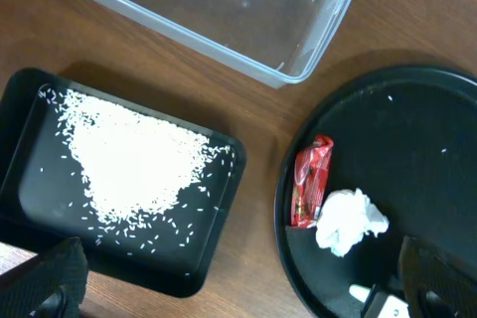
Prompt: In terms of the image's left and right, which way does the red snack wrapper at (309, 177) go to reach the black tray at (16, 212)?
Response: left

Prompt: is the white napkin at (351, 218) less than 20 cm across
Return a boolean.
Response: true

Prompt: For the black tray at (16, 212) to end up at the white napkin at (351, 218), does it shift right or left?
Response: right

Prompt: Is the red snack wrapper at (309, 177) skinnier than 8.4 cm? Return a boolean.
Response: true

